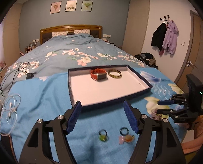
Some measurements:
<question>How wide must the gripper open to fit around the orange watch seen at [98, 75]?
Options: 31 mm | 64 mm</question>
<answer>64 mm</answer>
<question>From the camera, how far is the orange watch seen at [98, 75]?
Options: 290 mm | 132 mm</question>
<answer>290 mm</answer>
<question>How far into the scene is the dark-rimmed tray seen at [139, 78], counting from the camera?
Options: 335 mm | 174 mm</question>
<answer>335 mm</answer>
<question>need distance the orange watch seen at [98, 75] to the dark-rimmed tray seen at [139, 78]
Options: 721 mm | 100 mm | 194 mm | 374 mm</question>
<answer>194 mm</answer>
